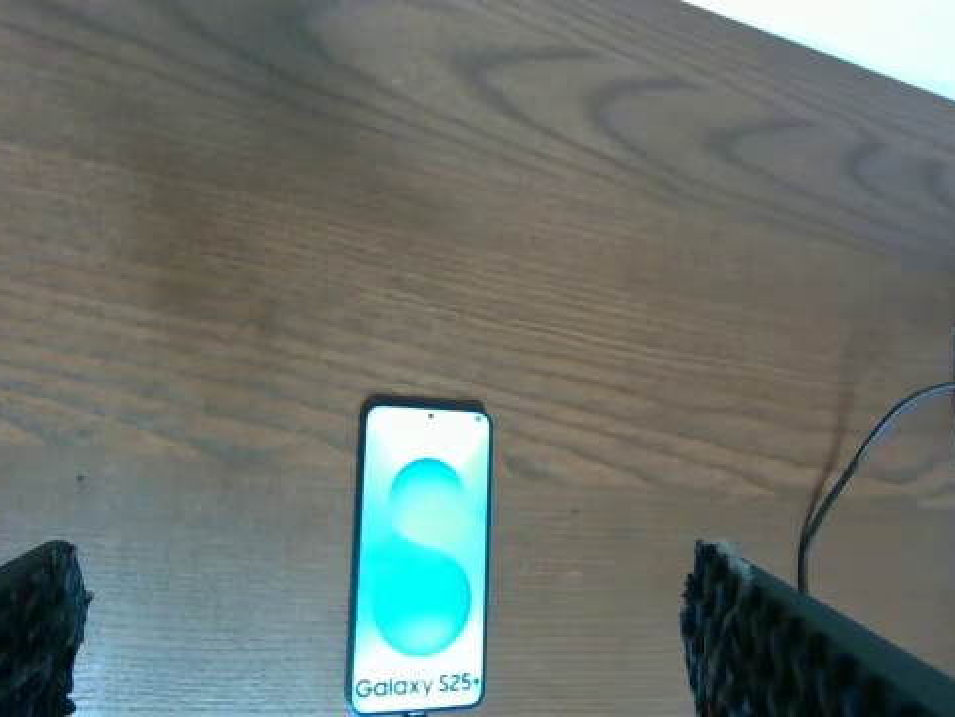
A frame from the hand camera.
In the left-right direction, the phone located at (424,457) is displaced from the claw by 1.5 cm right.
In the gripper's forward direction, the gap from the tips to the phone measures 21.9 cm.
